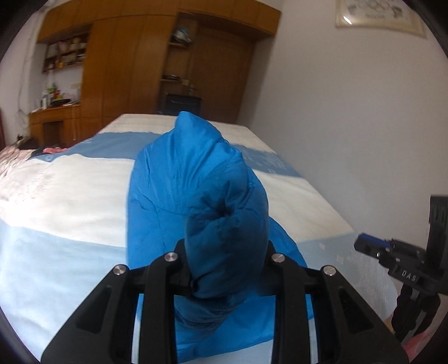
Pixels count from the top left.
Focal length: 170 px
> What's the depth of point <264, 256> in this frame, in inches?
3.1 inches
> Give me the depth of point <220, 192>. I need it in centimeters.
8.2 centimeters
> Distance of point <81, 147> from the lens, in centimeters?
50.8 centimeters
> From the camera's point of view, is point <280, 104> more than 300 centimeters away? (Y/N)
N
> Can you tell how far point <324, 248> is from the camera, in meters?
0.378 meters
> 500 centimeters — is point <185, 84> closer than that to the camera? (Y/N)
Y
